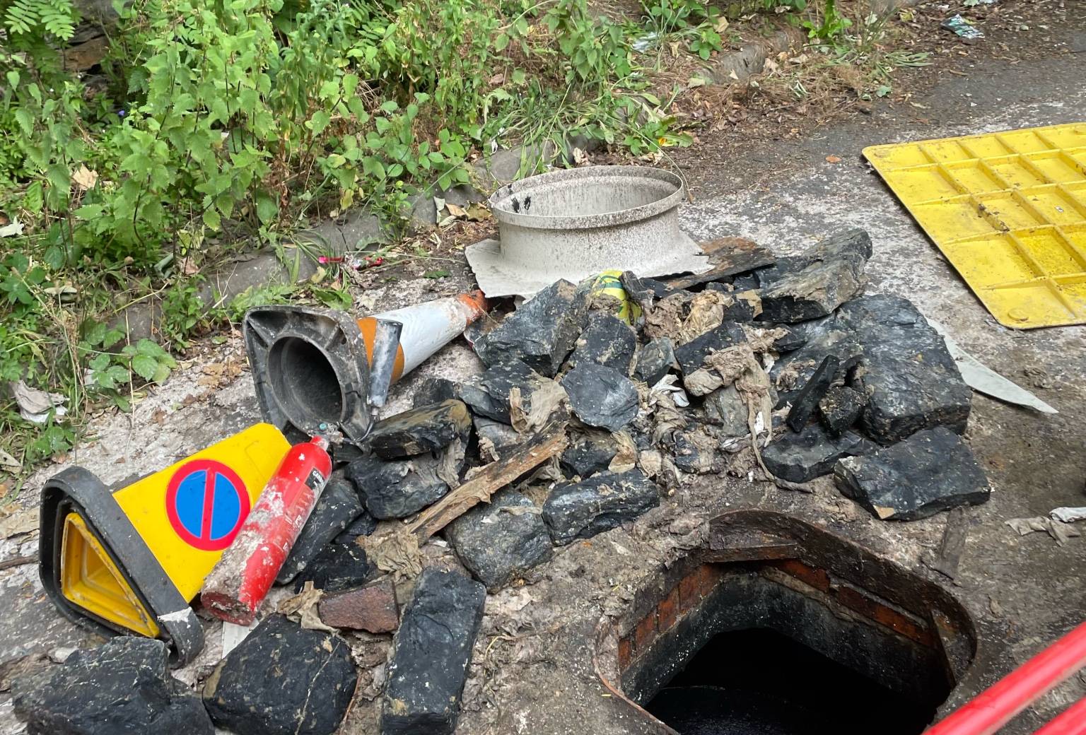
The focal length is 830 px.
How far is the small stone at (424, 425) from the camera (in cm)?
273.6
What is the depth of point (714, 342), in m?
3.16
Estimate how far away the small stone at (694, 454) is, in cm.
295.3
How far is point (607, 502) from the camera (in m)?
2.74
